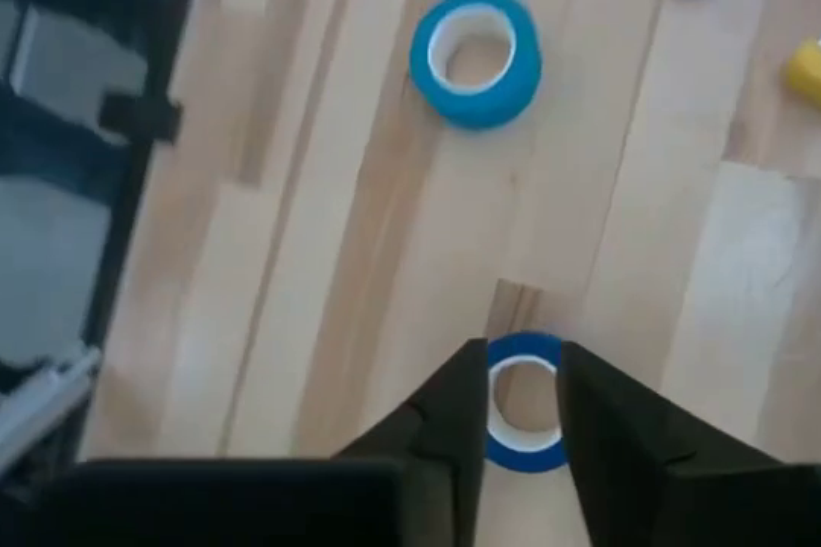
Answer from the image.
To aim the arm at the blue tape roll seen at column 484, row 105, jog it 0.007 meters left and 0.049 meters up.
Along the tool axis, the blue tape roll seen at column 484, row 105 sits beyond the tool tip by 0.150 meters.
